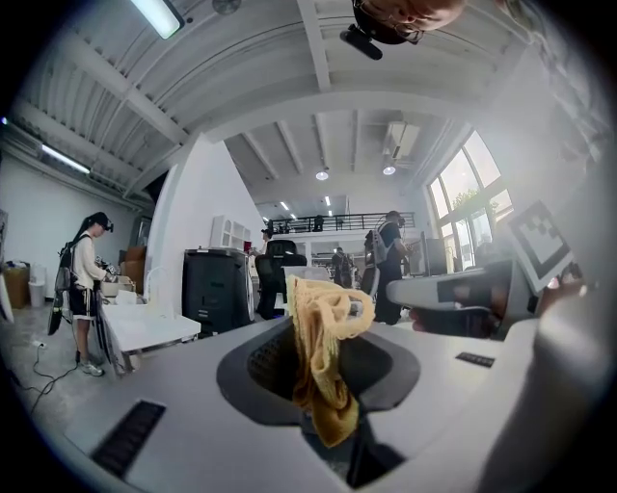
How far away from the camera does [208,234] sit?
231.7 cm

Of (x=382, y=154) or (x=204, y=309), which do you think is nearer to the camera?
(x=204, y=309)

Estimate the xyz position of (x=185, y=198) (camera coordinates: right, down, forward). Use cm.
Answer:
(-124.2, -46.2, 114.5)

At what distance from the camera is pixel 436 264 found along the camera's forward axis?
1279 millimetres

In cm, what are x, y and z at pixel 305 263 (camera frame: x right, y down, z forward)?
(-6.0, 17.1, 137.4)

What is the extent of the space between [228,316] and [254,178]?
23.098 ft

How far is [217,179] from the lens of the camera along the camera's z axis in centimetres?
246.6

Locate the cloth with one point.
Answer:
(323,356)

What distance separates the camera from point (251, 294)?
155.4cm

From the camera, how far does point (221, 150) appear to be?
98.04 inches

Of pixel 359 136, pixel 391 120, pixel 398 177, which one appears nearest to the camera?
pixel 391 120

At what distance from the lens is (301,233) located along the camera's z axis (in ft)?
21.29

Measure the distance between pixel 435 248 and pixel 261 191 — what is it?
746.2 cm

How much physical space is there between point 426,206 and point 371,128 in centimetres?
368.3

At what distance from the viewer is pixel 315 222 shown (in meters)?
6.84

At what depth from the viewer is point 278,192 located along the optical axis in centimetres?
697.4

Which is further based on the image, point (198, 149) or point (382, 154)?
point (382, 154)

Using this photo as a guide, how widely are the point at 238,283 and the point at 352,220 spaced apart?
5596 mm
